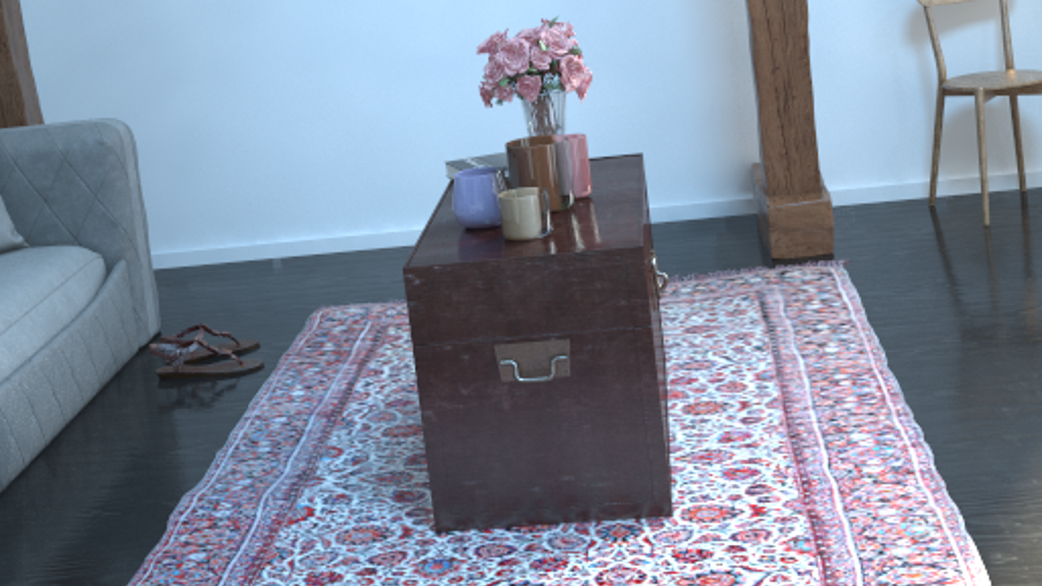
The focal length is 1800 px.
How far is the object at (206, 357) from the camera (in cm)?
448.5
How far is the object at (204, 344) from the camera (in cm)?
464.5
